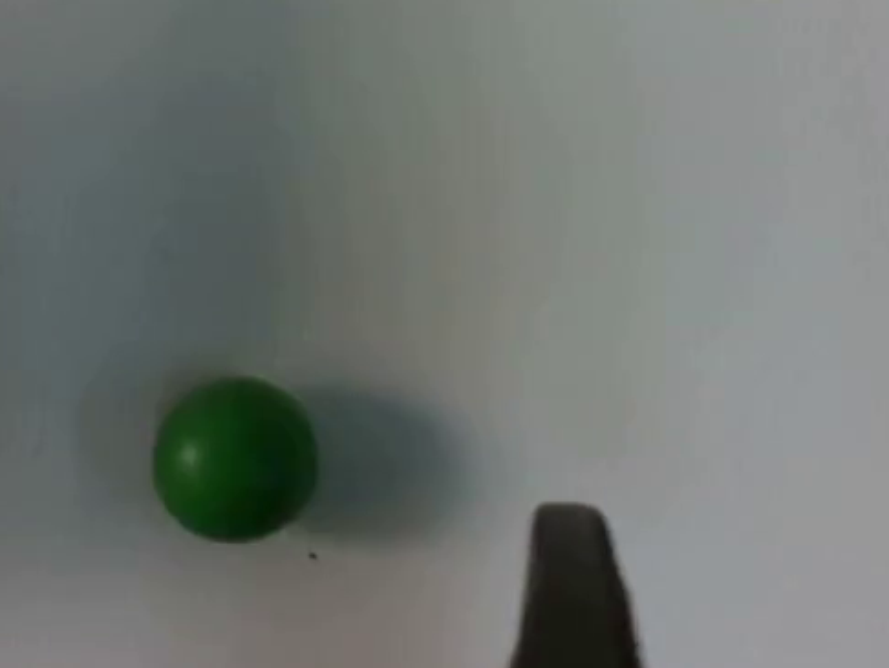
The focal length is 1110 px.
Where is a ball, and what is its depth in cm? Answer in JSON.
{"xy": [235, 458], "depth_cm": 28.5}
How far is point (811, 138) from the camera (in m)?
0.32
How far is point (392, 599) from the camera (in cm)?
31.8
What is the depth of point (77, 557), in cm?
32.3
